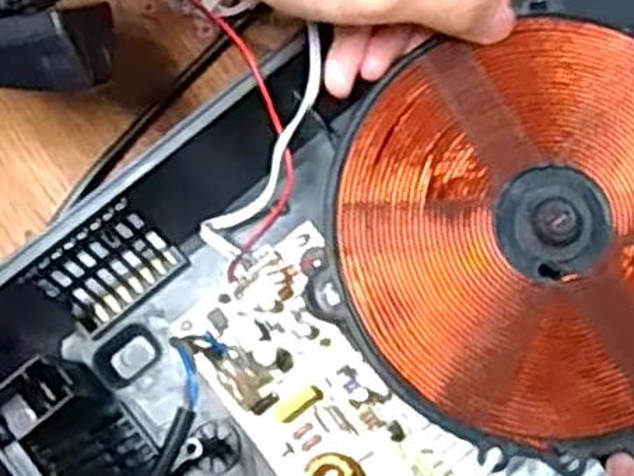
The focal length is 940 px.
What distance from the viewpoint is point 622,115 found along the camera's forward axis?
0.333 metres

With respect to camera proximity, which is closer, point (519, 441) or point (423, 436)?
point (519, 441)

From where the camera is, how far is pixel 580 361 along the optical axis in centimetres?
31.7

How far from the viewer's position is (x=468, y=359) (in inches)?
12.73

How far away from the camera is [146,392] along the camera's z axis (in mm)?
391

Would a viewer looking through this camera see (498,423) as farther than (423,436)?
No

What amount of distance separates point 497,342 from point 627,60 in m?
0.115

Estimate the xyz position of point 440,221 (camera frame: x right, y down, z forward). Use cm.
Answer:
(4.4, -0.6, 33.0)

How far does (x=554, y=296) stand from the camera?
12.73 inches

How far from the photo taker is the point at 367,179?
331 mm

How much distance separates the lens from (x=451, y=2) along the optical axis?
11.96 inches

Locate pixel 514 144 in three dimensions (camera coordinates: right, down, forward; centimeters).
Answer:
(7.1, -3.4, 33.3)

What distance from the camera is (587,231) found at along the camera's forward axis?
325mm

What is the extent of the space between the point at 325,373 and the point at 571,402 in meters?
0.104

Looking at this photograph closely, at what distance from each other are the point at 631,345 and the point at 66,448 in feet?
0.698

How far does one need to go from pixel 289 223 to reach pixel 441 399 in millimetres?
110

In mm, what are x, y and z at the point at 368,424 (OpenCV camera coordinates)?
(21, 73, 369)

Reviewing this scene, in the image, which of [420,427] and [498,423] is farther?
[420,427]

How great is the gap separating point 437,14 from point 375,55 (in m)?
0.039

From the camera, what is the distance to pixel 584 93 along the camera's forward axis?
0.334 meters

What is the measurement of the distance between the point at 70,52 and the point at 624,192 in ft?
0.657
